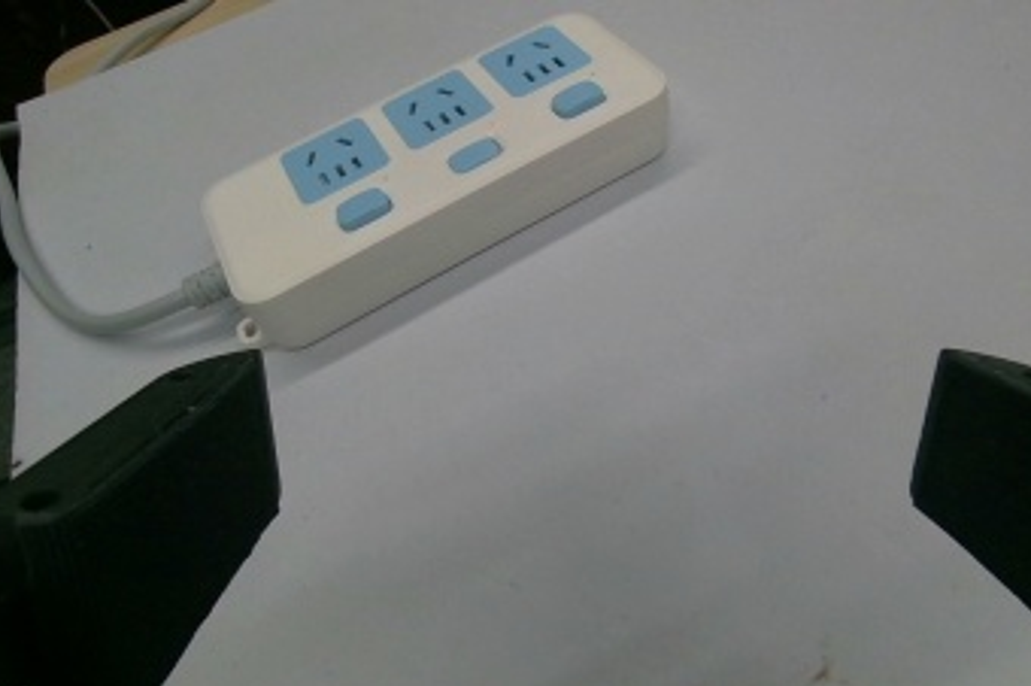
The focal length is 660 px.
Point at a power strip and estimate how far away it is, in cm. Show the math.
Location: (359, 210)
Edges: (231, 281), (645, 59)
Size in pixels = sqrt((645 - 231)**2 + (281 - 59)**2) = 470 px
True size ~ 16.3 cm
Depth = focal length * true size / size in pixels = 660 * 16.3 / 470 = 22.9 cm
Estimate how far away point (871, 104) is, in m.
0.25
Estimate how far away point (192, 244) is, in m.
0.27
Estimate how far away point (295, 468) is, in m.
0.20
